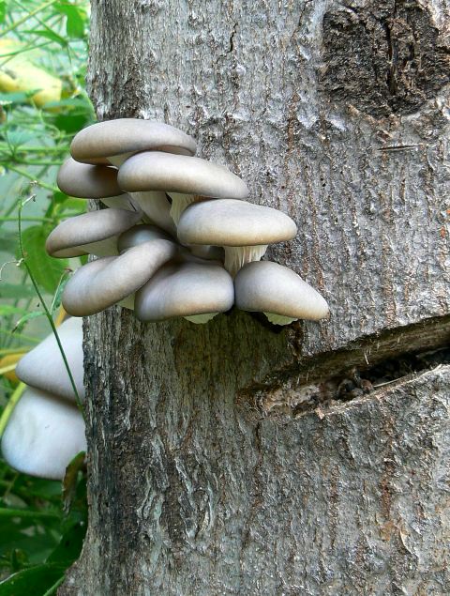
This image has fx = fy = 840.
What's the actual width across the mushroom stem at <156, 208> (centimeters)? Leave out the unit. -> 1.4
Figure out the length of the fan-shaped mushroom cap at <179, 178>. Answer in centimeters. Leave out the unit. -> 6.5
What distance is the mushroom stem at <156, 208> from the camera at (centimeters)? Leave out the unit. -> 46.8
